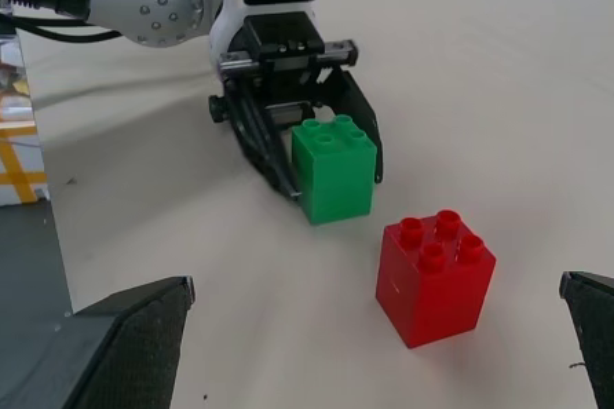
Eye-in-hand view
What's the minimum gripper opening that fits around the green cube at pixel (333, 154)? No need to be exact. 37 mm or so.
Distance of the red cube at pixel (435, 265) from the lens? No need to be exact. Close to 187 mm.
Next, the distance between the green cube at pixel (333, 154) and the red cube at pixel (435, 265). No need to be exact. approx 80 mm
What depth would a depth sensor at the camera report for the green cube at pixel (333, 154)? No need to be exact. Its depth is about 240 mm.
